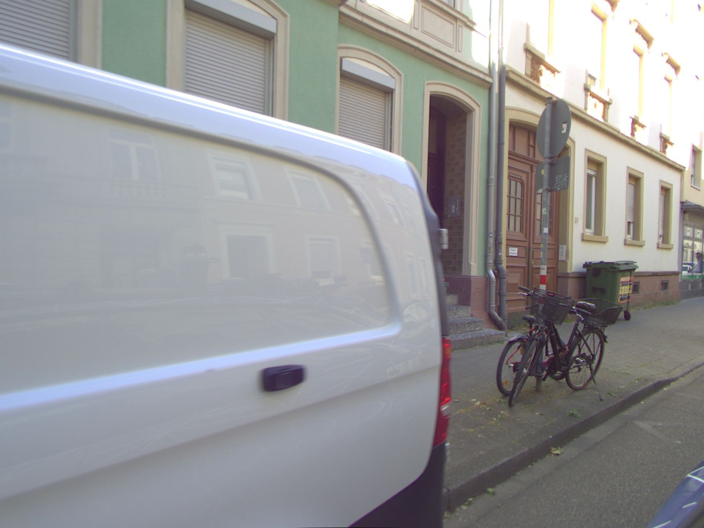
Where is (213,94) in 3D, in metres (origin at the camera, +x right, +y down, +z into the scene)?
(-0.35, -0.41, 1.08)

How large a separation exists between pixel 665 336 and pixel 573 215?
3.16 metres

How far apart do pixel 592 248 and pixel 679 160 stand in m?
7.05

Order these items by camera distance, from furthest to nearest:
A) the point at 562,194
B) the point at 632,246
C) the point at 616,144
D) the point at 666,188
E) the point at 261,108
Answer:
the point at 666,188 > the point at 632,246 > the point at 616,144 > the point at 562,194 > the point at 261,108

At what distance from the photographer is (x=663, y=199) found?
14054 mm

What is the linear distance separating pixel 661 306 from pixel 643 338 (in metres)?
5.77

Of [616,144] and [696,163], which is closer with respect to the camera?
[616,144]

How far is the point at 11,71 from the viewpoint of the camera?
1088 millimetres

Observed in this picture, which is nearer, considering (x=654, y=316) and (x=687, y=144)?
(x=654, y=316)

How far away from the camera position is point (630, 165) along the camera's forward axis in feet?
40.2

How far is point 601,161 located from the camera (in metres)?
11.3

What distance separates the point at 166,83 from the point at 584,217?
11082 mm

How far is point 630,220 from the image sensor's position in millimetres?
12403

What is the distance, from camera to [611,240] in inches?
450

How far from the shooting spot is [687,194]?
1557cm

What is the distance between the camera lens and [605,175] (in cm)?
1122

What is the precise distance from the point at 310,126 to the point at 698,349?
350 inches

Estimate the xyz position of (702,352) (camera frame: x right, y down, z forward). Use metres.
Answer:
(5.88, 1.43, 7.37)

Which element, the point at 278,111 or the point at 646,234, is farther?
the point at 646,234

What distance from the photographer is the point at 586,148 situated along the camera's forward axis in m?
10.3

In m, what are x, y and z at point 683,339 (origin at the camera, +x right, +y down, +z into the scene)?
(6.35, 1.38, 8.41)

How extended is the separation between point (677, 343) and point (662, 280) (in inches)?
292

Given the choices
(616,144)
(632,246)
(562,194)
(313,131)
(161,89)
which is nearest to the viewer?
(161,89)
